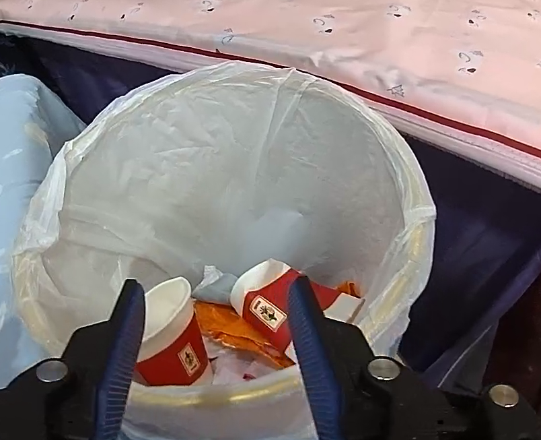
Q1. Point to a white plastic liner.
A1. (213, 166)

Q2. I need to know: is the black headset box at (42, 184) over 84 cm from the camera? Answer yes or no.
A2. I'd need a view that shows the black headset box, and this one doesn't.

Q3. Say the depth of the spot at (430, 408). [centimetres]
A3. 7.0 cm

